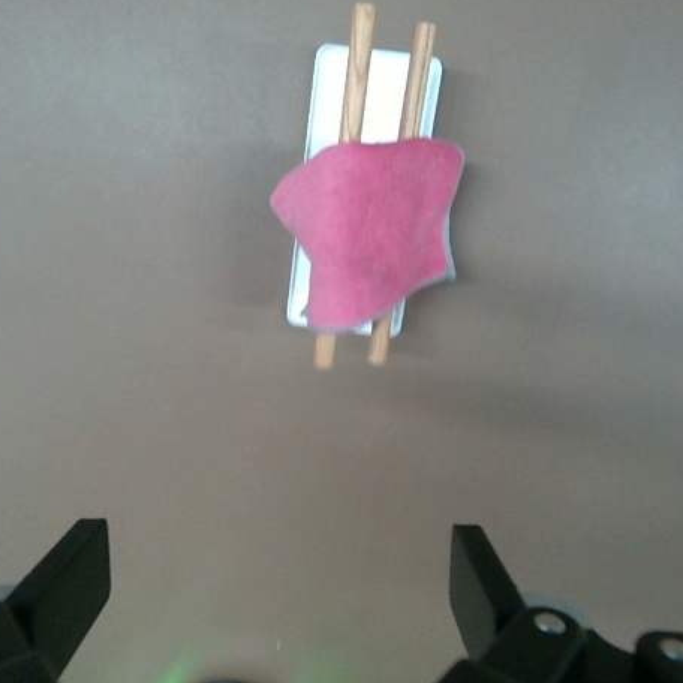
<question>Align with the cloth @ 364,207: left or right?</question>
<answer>Right</answer>
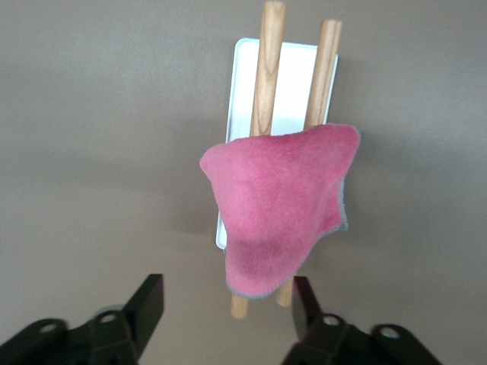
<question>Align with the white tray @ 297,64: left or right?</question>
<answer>Right</answer>
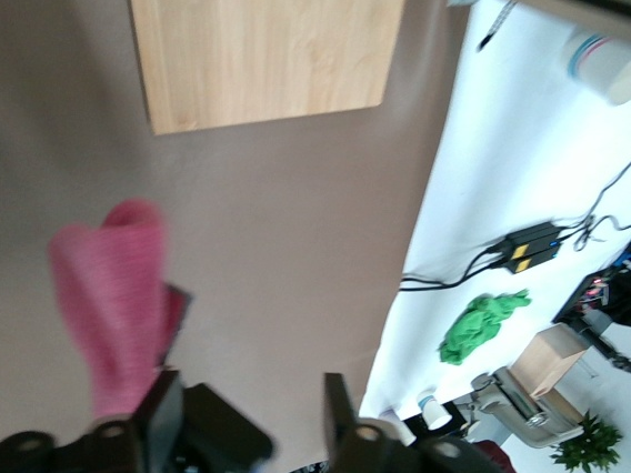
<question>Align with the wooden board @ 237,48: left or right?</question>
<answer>Left</answer>
